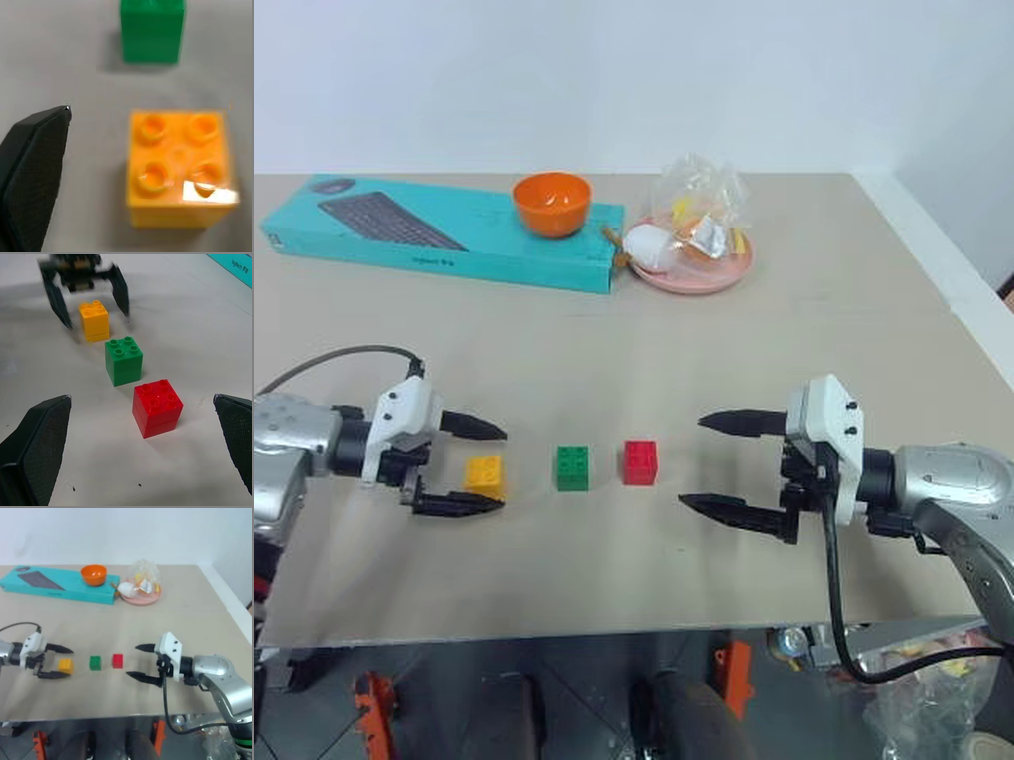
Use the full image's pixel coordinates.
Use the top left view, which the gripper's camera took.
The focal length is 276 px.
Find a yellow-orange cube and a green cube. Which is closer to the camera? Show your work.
Yellow-orange cube: pixel (179, 169), depth: about 8.6 cm
Green cube: pixel (152, 15), depth: about 12.8 cm
Depths: 8.6 < 12.8
Answer: yellow-orange cube
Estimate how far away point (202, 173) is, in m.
0.085
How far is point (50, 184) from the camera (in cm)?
7.8
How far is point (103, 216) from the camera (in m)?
0.098
